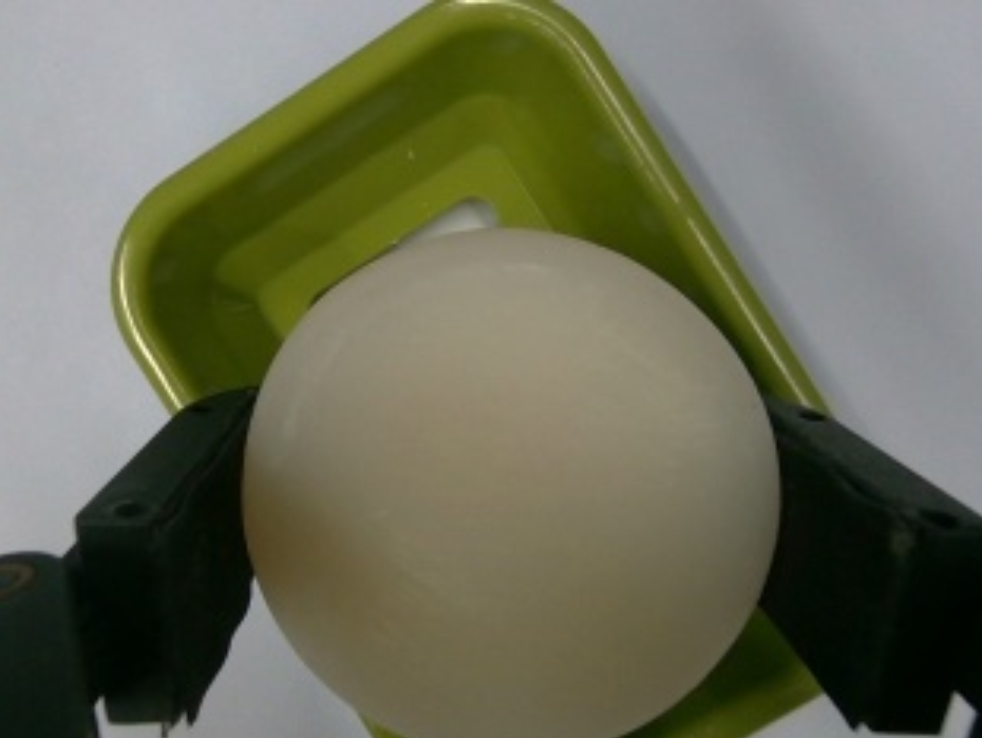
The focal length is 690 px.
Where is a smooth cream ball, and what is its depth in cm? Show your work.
Location: (508, 492)
Edge pixels: (245, 492), (777, 492)
Size in pixels = 777 - 245 = 532 px
True size ≈ 6.0 cm
Distance from the camera = focal length × true size / size in pixels = 690 × 6.0 / 532 = 7.8 cm
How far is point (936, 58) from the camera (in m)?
0.136
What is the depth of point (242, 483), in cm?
8.2
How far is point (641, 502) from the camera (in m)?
0.073
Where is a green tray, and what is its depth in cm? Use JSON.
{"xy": [476, 118], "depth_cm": 13.1}
